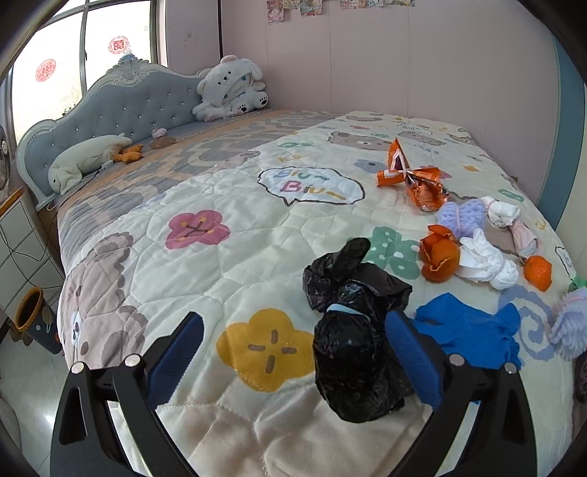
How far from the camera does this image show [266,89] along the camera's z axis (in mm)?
1671

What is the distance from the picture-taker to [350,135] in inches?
27.26

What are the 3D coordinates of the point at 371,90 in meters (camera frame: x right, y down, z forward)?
(0.568, -1.155, 1.267)

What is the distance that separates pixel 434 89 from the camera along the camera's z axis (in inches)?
39.73

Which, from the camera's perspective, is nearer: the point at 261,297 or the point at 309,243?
the point at 261,297

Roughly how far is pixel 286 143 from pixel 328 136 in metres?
0.15

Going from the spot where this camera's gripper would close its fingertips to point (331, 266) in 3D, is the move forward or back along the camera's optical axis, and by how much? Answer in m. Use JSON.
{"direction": "forward", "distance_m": 0.023}

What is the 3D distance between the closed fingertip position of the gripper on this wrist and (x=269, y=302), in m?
0.05

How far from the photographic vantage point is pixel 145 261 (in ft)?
0.68

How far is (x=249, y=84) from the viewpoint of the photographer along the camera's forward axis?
1.55 m

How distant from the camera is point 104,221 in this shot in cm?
34.4

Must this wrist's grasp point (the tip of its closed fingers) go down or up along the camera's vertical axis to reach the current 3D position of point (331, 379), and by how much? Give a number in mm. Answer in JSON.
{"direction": "down", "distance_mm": 37}

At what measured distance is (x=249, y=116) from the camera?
1468 millimetres

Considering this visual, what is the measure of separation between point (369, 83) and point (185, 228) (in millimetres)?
1679

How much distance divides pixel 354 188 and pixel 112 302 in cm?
36.8

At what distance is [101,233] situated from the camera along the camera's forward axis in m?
0.26

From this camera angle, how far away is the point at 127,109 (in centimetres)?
105.3

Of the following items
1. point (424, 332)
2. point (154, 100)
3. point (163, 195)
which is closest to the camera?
point (424, 332)

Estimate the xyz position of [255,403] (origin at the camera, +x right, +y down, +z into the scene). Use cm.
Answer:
(-2.3, 9.3, 11.2)

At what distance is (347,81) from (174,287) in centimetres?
178.9

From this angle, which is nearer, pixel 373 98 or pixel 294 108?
pixel 373 98

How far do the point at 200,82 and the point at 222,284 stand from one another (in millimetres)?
1969

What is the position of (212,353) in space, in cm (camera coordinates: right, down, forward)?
(-5.5, 7.1, 13.5)

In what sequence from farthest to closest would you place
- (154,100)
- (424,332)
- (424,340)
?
(154,100)
(424,332)
(424,340)

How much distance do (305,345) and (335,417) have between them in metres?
0.06

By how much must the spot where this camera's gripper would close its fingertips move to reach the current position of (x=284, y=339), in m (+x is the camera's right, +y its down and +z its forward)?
(-0.006, 0.028, 0.019)

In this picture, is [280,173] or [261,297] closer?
[261,297]
